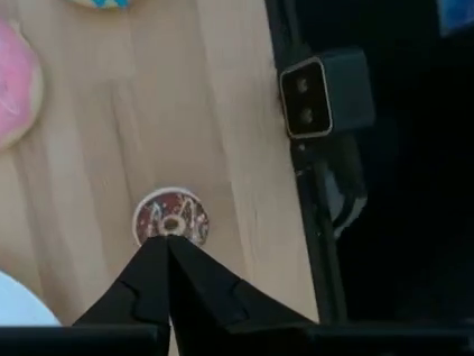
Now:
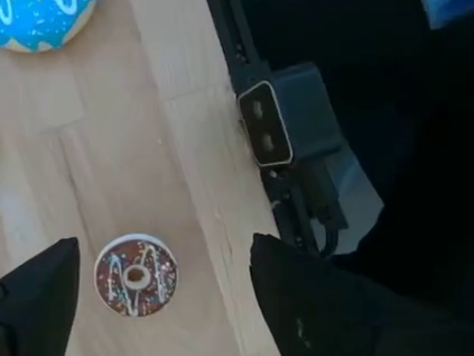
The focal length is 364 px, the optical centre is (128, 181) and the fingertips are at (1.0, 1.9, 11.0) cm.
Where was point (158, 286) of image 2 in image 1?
[192, 235]
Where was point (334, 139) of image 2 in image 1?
[368, 117]
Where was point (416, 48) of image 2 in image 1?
[427, 48]
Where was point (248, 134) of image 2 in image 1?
[285, 107]
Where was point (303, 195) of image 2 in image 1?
[328, 166]
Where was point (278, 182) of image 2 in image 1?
[304, 154]
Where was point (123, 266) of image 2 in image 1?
[163, 215]
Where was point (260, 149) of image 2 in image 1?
[297, 122]
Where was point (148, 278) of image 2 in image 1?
[183, 228]
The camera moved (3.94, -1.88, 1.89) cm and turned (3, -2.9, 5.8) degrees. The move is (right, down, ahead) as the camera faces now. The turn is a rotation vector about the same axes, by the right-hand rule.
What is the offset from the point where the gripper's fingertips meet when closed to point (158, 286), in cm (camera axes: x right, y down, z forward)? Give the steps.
In image 1: (192, 235)
Lens distortion: small
With the camera's turn undone = (192, 235) rotated by (-3, 2.9, -5.8) degrees = (218, 247)
Parallax in x = 218 - 158 = 60 px
Pixels from centre = 218 - 128 = 90 px
Depth = (focal length * move right - pixels from centre * move ahead) / parallax = (364 * 3.94 - 90 * 1.89) / 60 = (1434.16 - 170.1) / 60 = 1264.06 / 60 = 21.1 cm
Right of the camera = (x - centre x) * depth / focal length = (158 - 128) * 21.1 / 364 = 1.7 cm
Down from the camera = (y - centre y) * depth / focal length = (286 - 181) * 21.1 / 364 = 6.1 cm
From the fingertips = (right, down, depth) - fingertips = (1.7, 6.1, 21.1) - (1.0, 1.9, 11.0) = (0.7, 4.2, 10.1) cm
Between the fingers? no
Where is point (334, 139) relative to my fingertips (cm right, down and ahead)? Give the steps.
In image 1: (368, 117)
Lens distortion: small
With the camera's turn undone = (368, 117) rotated by (-3, 2.9, -5.8) degrees = (386, 109)
Parallax in x = 386 - 334 = 52 px
Pixels from centre = 386 - 128 = 258 px
Depth = (focal length * move right - pixels from centre * move ahead) / parallax = (364 * 3.94 - 258 * 1.89) / 52 = (1434.16 - 487.62) / 52 = 946.54 / 52 = 18.2 cm
Right of the camera = (x - centre x) * depth / focal length = (334 - 128) * 18.2 / 364 = 10.3 cm
Down from the camera = (y - centre y) * depth / focal length = (139 - 181) * 18.2 / 364 = -2.1 cm
From the fingertips = (right, down, depth) - fingertips = (10.3, -2.1, 18.2) - (1.0, 1.9, 11.0) = (9.3, -4.0, 7.2) cm
Between the fingers? no
